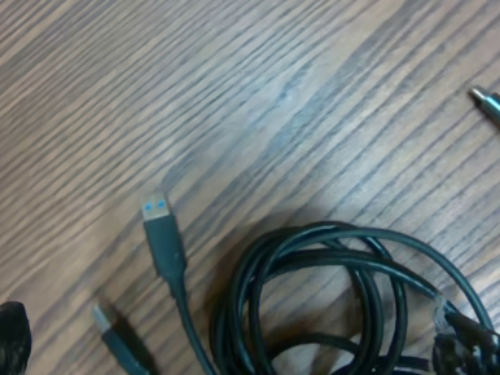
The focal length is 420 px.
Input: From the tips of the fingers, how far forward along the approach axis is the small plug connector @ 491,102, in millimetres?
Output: 110 mm.
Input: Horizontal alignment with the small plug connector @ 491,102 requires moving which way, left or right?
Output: Right.
